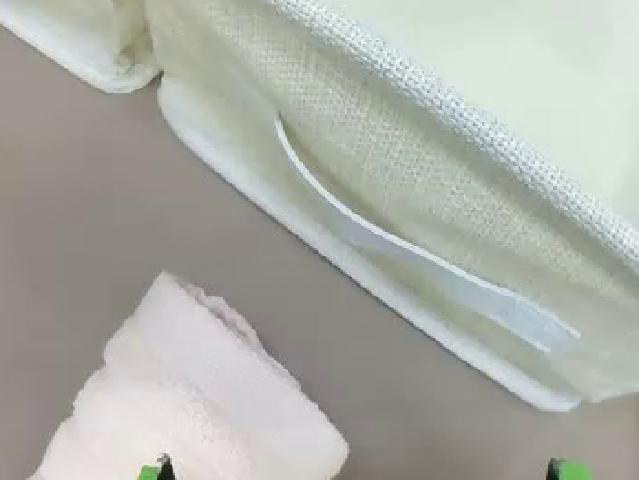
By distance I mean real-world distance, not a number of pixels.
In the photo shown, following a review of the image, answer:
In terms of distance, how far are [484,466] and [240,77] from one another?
173 millimetres

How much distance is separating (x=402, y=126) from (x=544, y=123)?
0.164 metres

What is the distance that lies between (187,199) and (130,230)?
2.6cm

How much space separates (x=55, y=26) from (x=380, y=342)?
18.9cm

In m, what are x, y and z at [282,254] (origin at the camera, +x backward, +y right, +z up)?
(-0.259, -0.015, -0.006)

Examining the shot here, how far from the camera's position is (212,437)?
17.3 cm

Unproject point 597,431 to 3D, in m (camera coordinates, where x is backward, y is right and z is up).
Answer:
(-0.252, 0.117, -0.079)

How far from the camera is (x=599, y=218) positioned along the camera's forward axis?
4.78 inches

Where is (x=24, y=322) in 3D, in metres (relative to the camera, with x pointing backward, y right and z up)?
(-0.244, -0.117, -0.031)

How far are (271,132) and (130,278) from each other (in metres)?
0.095

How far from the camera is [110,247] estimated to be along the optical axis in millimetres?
254

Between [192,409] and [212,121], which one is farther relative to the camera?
[212,121]

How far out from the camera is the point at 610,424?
0.831ft

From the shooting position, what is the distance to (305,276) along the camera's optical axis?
258 mm

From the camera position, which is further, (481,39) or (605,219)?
(481,39)

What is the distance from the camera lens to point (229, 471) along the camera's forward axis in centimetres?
17.2

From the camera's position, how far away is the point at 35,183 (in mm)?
257

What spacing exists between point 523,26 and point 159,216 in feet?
0.609

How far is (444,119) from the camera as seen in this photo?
126mm

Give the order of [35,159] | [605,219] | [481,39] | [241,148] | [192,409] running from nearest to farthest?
[605,219] < [192,409] < [241,148] < [35,159] < [481,39]

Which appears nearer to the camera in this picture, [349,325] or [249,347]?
[249,347]

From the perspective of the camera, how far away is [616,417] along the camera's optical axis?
0.254 meters

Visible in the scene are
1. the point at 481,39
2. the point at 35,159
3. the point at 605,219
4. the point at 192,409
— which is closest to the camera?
the point at 605,219
